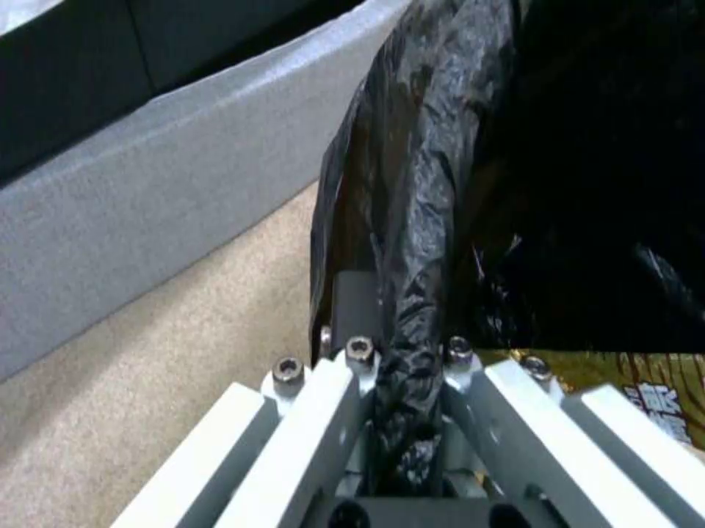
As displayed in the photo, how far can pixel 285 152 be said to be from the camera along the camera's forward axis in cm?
55.5

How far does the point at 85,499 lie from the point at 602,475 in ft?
1.54

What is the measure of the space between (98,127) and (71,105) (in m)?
0.03

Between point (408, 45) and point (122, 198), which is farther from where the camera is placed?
point (122, 198)

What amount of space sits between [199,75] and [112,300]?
0.25m

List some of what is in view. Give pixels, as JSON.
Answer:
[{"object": "gold-printed wrapper", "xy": [647, 389]}]

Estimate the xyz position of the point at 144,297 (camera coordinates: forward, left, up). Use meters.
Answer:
(0.496, 0.291, -0.037)

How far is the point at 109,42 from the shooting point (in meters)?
0.35

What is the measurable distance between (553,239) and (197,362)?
0.41m

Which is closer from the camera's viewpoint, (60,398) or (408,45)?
(408,45)

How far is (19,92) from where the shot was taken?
30.6 centimetres

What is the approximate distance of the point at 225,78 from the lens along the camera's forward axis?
459 millimetres

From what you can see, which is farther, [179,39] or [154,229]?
[154,229]

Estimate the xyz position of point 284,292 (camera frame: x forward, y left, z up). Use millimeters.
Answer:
(520, 99, -32)

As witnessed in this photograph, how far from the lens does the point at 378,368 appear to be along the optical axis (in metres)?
0.10

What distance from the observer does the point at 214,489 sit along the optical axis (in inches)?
2.63

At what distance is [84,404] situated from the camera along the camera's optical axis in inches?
16.35

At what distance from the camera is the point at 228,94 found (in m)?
0.46
